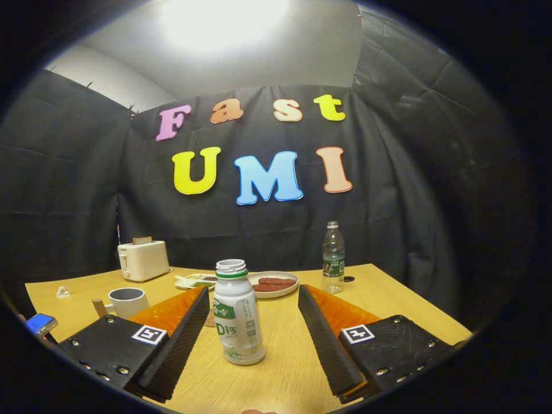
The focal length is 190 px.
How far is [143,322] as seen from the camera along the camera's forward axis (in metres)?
0.07

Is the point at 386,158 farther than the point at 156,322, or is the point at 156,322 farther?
the point at 386,158

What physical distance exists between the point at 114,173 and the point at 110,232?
1.865 feet

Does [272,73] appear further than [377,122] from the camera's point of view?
Yes

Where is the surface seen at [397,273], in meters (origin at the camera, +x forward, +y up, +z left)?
(0.800, -0.392, -0.663)

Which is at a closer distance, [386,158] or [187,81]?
[386,158]

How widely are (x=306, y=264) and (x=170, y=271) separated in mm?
696

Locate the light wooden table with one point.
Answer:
(401, 310)

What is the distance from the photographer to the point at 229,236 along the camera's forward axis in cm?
101.0

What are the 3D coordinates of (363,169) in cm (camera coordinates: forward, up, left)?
(97.9, 24.3, -50.0)

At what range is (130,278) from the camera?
1.826 ft

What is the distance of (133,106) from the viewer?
1.31m

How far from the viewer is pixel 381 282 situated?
1.612 feet

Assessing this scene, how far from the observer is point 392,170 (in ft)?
2.95

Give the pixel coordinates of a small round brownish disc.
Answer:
[210,319]

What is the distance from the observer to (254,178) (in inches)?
40.88

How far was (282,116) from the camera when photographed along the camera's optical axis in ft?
3.57

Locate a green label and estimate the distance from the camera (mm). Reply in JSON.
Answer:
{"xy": [333, 257], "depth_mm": 479}

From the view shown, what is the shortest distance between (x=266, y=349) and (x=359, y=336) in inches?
10.35

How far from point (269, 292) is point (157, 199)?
1.07m
